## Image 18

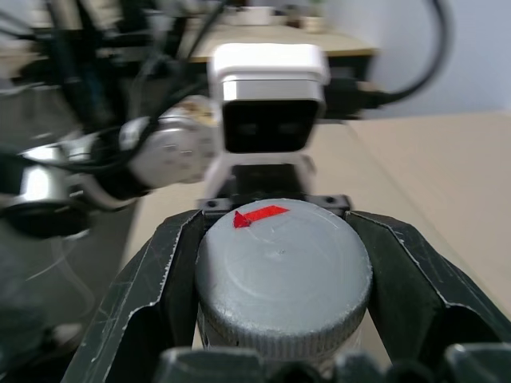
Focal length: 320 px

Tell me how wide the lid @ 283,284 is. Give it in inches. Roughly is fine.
Around 2 inches.
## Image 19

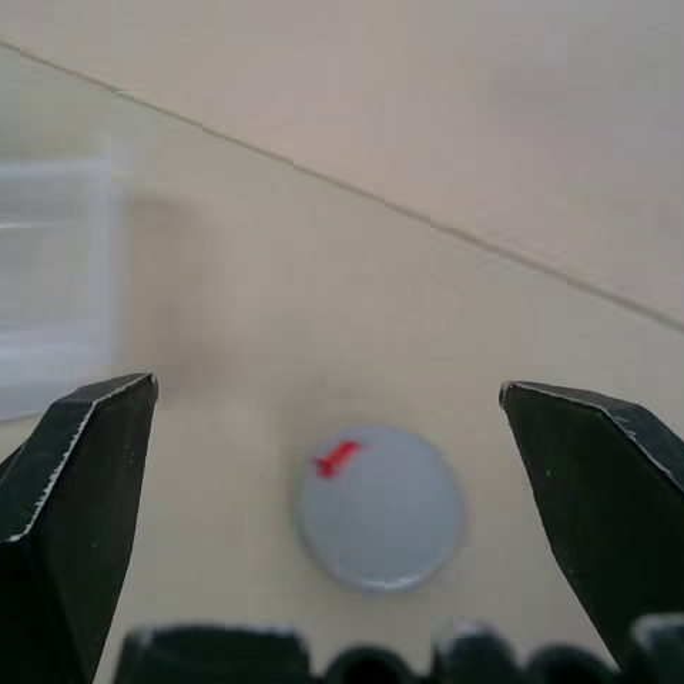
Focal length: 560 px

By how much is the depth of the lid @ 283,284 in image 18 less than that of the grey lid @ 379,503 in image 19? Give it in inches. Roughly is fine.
3 inches.
